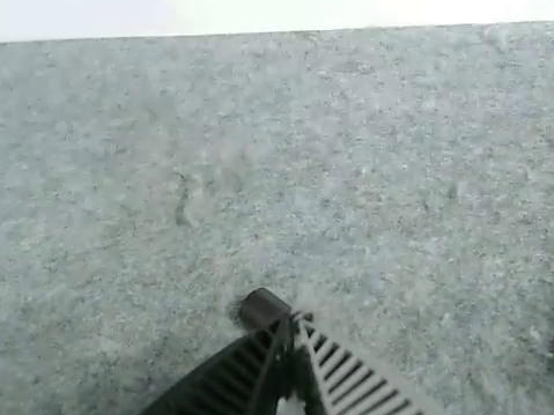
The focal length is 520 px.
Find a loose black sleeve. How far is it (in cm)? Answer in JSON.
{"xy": [263, 308], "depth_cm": 21.5}
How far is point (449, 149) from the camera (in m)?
0.304
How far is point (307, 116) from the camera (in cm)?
33.4
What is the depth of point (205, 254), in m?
0.255
